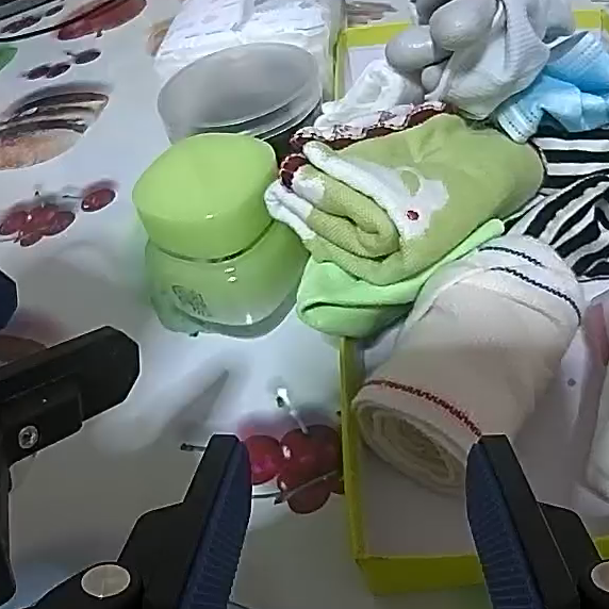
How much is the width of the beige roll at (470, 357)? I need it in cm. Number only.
4.5

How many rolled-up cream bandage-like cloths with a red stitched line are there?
One

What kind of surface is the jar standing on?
A white tablecloth with a fruit print

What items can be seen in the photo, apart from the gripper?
Green jar, grey round lid or container, folded cloths, cream roll, black-and-white striped fabric, grey-coated glove, blue fabric, yellow-edged box, white plastic package

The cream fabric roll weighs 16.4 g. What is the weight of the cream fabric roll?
16.4 g

